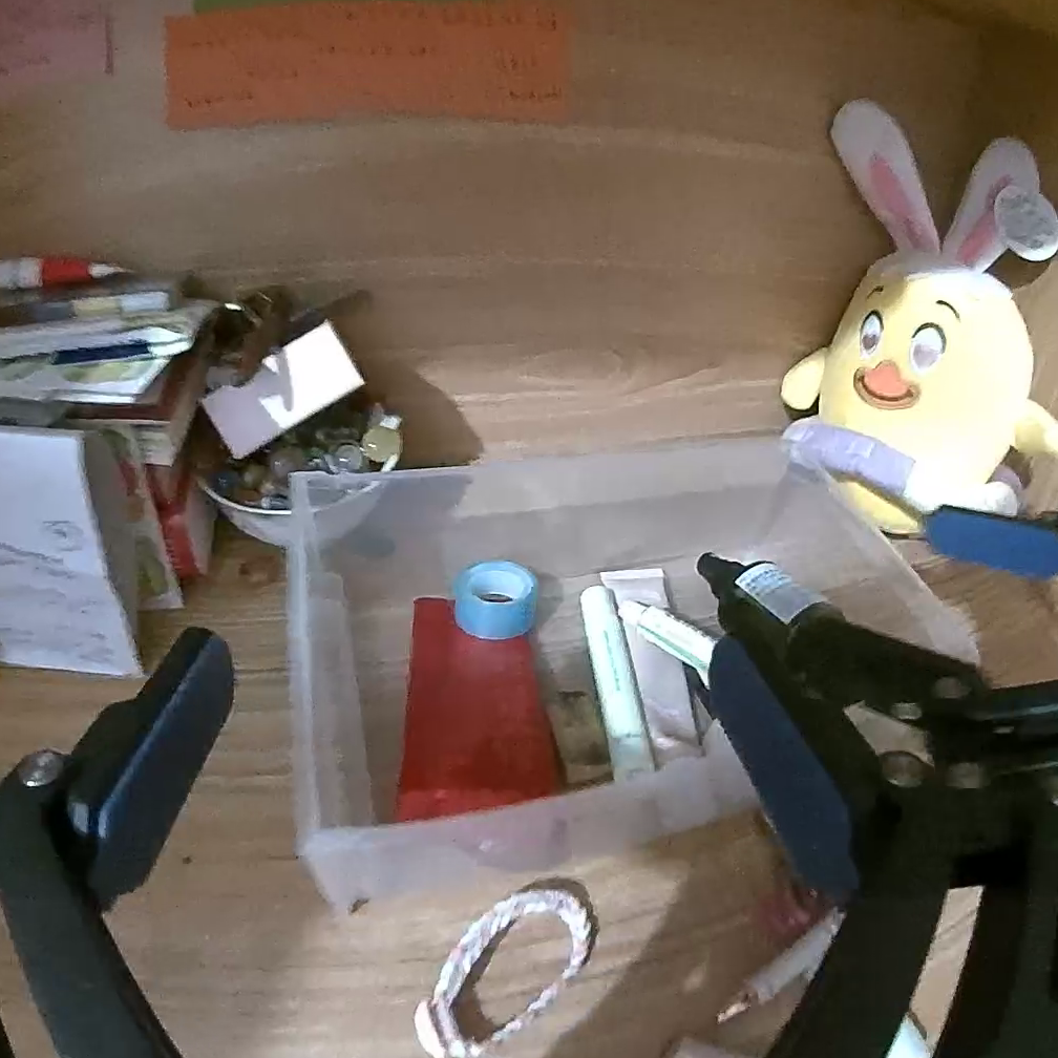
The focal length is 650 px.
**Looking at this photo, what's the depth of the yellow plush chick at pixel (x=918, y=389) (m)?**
0.303

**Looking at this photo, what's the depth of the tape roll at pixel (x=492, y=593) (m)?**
0.303

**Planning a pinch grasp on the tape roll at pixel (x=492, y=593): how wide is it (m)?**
0.037

